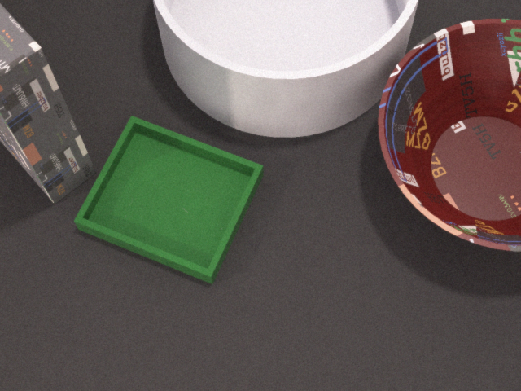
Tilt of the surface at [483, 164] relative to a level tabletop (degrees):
0°
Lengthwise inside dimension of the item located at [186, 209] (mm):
64 millimetres
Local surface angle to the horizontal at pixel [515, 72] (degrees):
55°
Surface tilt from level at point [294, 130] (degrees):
90°
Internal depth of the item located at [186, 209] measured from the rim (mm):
8 millimetres
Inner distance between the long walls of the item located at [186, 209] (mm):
54 millimetres
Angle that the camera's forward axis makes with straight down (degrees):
23°
